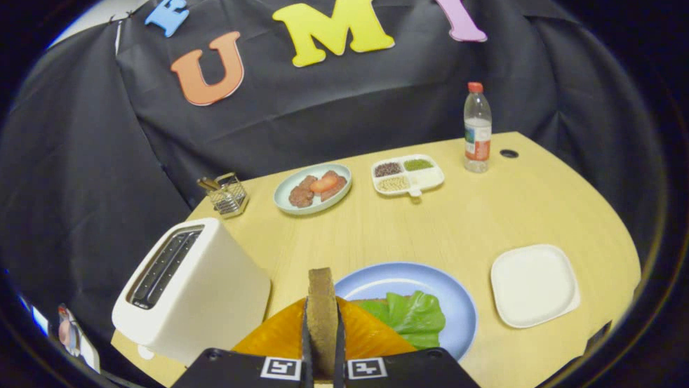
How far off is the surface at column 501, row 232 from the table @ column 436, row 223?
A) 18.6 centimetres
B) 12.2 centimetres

B) 12.2 centimetres

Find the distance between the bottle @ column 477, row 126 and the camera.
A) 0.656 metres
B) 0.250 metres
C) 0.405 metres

C) 0.405 metres

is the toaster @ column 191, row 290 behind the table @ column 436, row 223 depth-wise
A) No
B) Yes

A) No

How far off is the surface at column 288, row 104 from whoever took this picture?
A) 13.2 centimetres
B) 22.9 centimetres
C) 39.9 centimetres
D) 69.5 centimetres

D) 69.5 centimetres

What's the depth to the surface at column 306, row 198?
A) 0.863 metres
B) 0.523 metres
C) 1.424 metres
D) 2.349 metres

B) 0.523 metres

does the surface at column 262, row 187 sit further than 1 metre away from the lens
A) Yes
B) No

B) No

